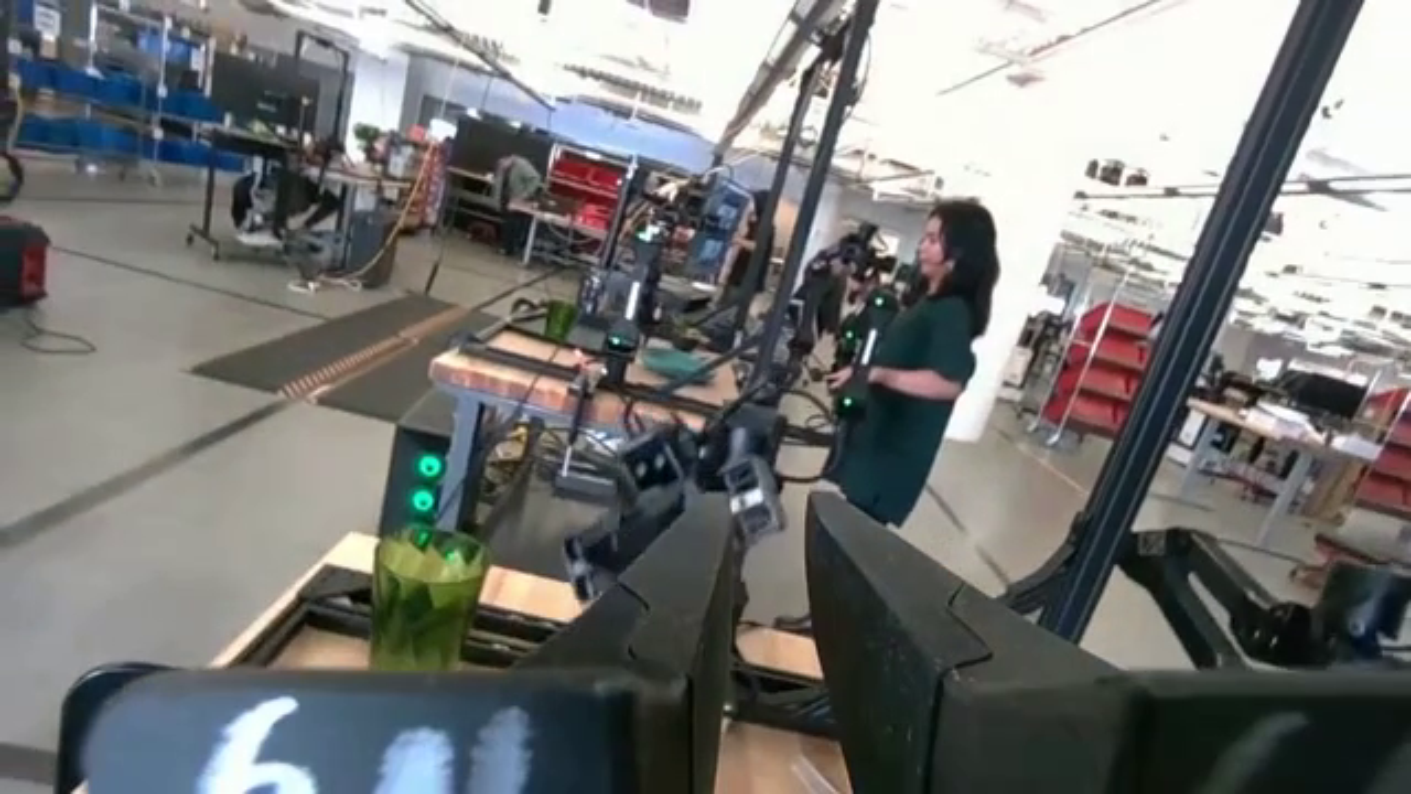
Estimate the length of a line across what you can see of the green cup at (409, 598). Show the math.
Physical size ≈ 8.1 cm
Edges: (372, 597), (476, 601)
Size in pixels = √((476 − 372)² + (601 − 597)²) = 104 px
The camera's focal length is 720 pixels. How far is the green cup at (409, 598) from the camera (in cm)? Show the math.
Distance from the camera = focal length × physical size ÷ size in pixels = 720 × 8.1 ÷ 104 = 56.1 cm
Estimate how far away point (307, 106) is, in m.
5.217
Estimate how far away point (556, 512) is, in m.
2.848
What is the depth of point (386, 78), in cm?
546.6
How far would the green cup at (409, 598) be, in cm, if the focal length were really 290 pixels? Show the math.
Distance from the camera = focal length × physical size ÷ size in pixels = 290 × 8.1 ÷ 104 = 22.6 cm
